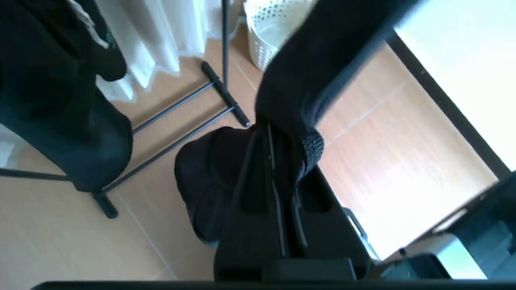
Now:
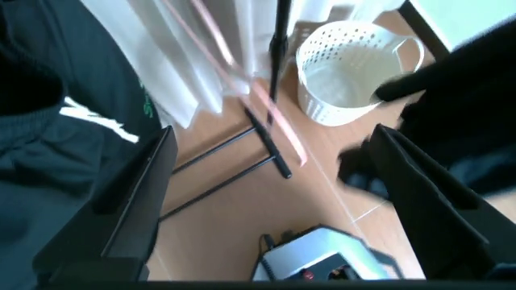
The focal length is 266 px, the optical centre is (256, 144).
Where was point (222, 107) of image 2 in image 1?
[179, 66]
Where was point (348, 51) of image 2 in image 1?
[291, 7]
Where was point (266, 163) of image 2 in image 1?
[225, 114]
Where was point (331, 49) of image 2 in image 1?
[276, 6]
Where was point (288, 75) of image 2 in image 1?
[239, 34]
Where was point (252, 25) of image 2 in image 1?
out of view
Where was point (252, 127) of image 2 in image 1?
[210, 83]
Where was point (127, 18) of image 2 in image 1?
out of view
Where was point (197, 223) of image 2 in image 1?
[164, 175]
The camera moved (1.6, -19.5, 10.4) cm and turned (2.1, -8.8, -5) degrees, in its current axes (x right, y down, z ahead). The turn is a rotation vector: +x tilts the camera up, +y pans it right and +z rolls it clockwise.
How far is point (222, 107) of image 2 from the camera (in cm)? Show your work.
Same point in image 1: (179, 66)
Lens distortion: small
Without the rotation = (179, 66) rotated by (-2.1, 8.8, 5) degrees = (229, 74)
Parallax in y = 74 - 107 = -33 px
Pixels from centre = 74 - 144 = -70 px
Depth = (focal length * move down - pixels from centre * move ahead) / parallax = (266 * (-19.5) - (-70) * 10.4) / (-33) = (-5187 - (-728)) / (-33) = -4459 / (-33) = 135.1 cm
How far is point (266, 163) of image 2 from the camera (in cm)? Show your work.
Same point in image 1: (225, 114)
Lens distortion: small
Without the rotation = (225, 114) rotated by (-2.1, 8.8, 5) degrees = (268, 123)
Parallax in y = 123 - 163 = -40 px
Pixels from centre = 123 - 144 = -21 px
Depth = (focal length * move down - pixels from centre * move ahead) / parallax = (266 * (-19.5) - (-21) * 10.4) / (-40) = (-5187 - (-218.4)) / (-40) = -4968.6 / (-40) = 124.2 cm
